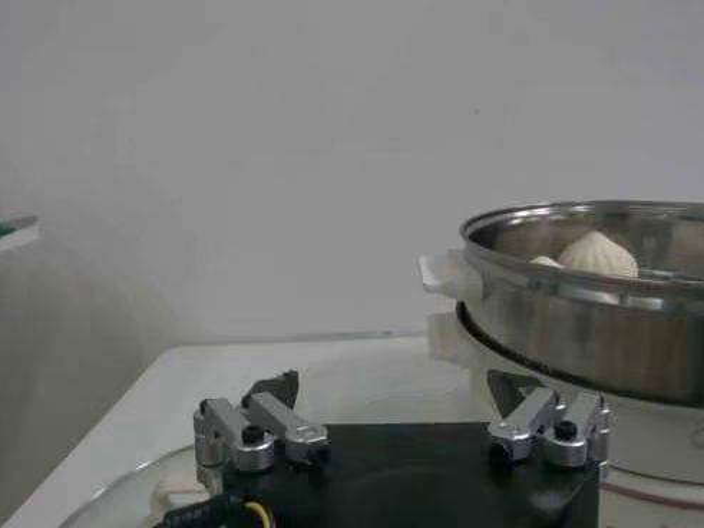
At what distance from the camera does point (640, 498) appear? Measure in millimeters. Reply in plain English.
Answer: The picture puts point (640, 498) at a depth of 288 mm.
At what distance from the camera does point (691, 309) appear? Measure in millimeters. Reply in plain English.
Answer: The picture puts point (691, 309) at a depth of 249 mm.
At what distance from the camera does point (3, 375) appear? Measure in millimeters. Reply in plain English.
Answer: The picture puts point (3, 375) at a depth of 806 mm.
At what distance from the camera does point (330, 369) appear? Measure in millimeters. Reply in plain English.
Answer: The picture puts point (330, 369) at a depth of 656 mm.
At what distance from the camera does point (436, 190) appear? Measure in millimeters. Reply in plain English.
Answer: The picture puts point (436, 190) at a depth of 683 mm.
At what distance from the camera does point (35, 220) appear? Measure in millimeters. Reply in plain English.
Answer: The picture puts point (35, 220) at a depth of 636 mm.
